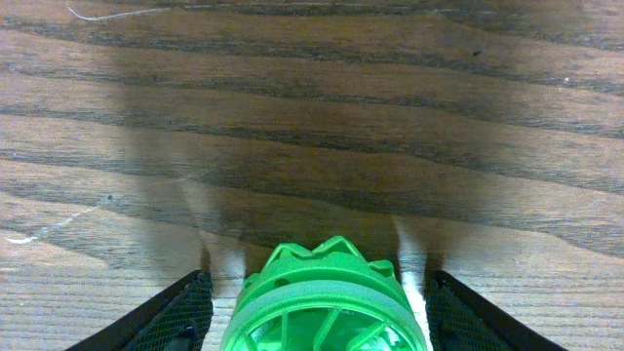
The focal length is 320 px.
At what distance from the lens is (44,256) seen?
3.72 inches

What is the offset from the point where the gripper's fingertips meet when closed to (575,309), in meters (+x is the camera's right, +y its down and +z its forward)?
(0.083, 0.008, 0.003)

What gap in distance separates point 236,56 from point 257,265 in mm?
58

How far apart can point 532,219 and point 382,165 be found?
0.151 feet

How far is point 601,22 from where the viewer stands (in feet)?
0.231

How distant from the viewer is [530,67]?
0.074 meters

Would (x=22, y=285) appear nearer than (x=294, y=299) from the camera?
No

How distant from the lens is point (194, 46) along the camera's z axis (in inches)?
2.89

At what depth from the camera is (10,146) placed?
0.270ft

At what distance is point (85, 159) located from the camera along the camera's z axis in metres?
0.083

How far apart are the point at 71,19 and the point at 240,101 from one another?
4.2 cm

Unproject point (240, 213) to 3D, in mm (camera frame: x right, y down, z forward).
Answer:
(-21, 10, 88)

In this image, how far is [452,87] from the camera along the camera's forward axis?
0.076 m

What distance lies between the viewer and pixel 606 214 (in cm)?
8.7

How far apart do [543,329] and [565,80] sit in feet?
0.257

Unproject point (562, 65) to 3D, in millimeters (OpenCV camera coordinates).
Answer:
(58, -26, 74)

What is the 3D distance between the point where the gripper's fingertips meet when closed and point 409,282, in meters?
0.030

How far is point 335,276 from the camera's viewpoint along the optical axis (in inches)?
2.96

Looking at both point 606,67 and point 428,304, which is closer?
point 606,67

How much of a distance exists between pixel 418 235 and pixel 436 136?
0.029 meters

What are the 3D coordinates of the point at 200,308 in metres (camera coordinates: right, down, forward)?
(-0.033, 0.038, 0.090)

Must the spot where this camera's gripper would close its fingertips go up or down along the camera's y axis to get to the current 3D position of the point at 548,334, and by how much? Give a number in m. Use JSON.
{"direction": "down", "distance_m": 0.018}

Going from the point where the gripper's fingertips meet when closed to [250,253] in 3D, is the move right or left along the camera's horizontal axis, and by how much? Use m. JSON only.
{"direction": "left", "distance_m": 0.018}

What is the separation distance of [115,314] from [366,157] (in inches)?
3.72

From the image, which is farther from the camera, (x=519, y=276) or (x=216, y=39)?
(x=519, y=276)
